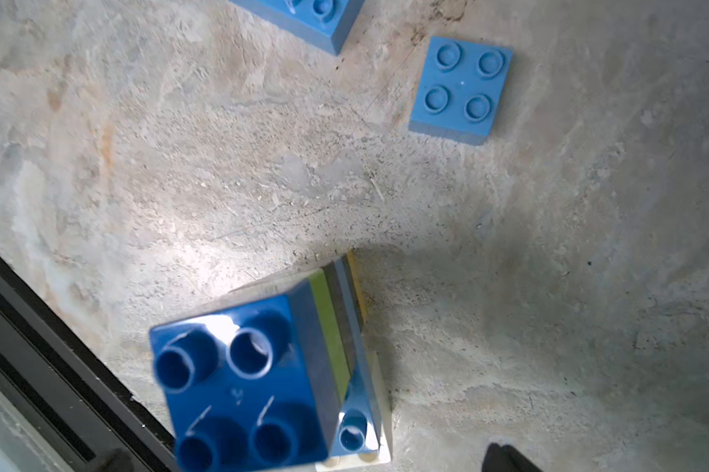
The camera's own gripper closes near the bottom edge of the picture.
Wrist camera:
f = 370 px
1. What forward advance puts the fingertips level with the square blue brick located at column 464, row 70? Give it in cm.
10.0
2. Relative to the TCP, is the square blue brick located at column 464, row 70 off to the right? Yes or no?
Yes
